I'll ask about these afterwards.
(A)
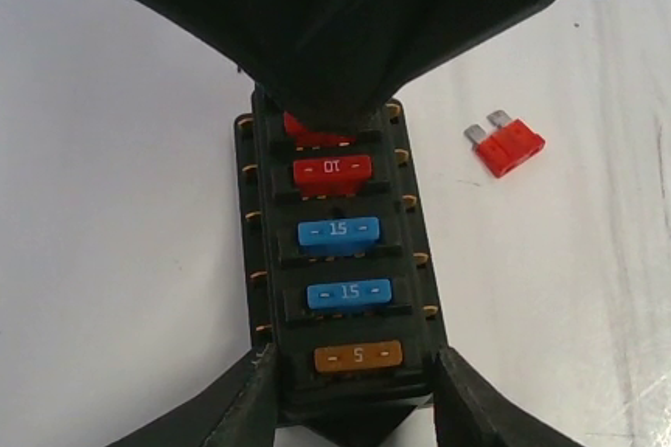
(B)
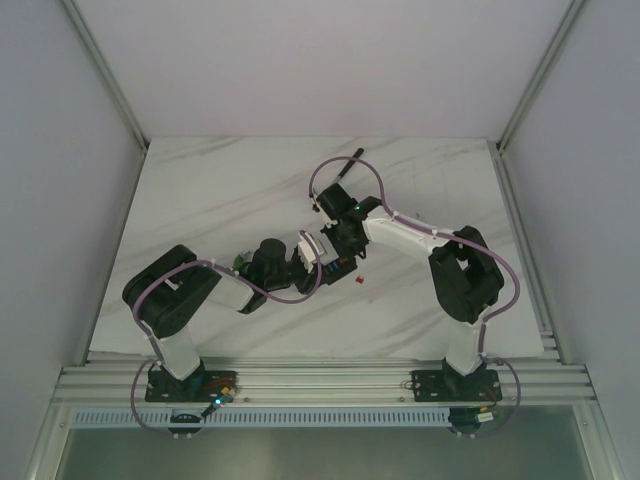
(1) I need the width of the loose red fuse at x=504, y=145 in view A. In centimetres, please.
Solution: around 2cm
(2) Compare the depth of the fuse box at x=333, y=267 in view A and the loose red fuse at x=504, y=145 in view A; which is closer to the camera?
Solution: the fuse box
